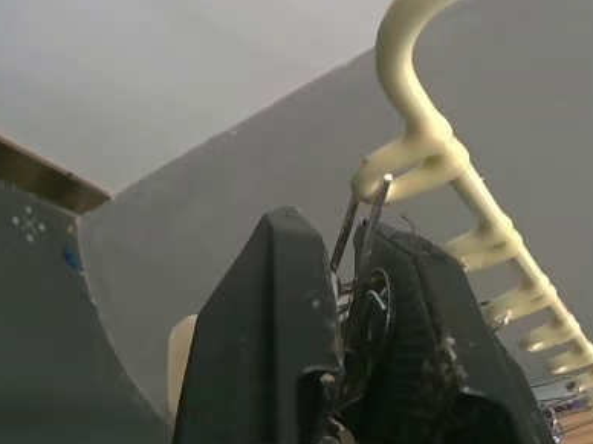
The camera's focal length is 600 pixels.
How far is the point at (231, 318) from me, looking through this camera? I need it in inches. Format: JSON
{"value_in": 2.9}
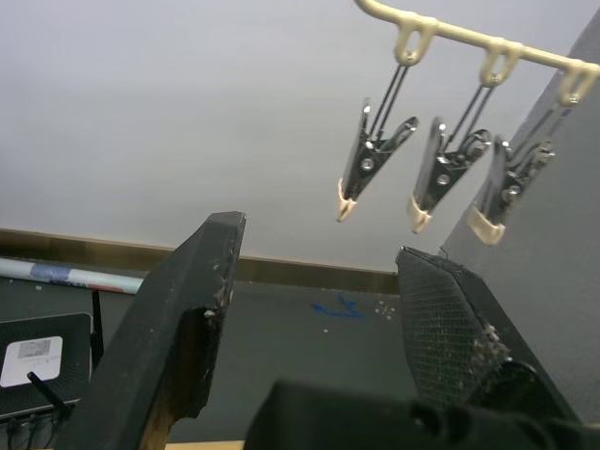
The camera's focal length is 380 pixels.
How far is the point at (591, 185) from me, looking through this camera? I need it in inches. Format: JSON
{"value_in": 24.2}
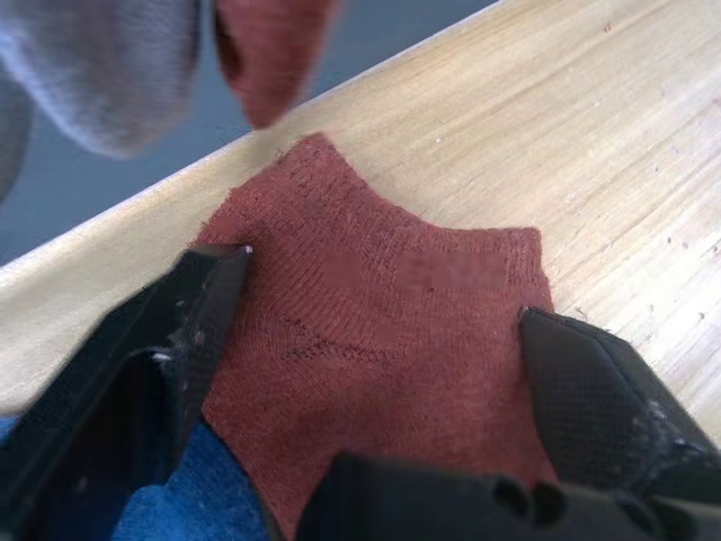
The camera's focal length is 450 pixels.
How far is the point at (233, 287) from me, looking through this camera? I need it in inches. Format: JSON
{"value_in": 3.5}
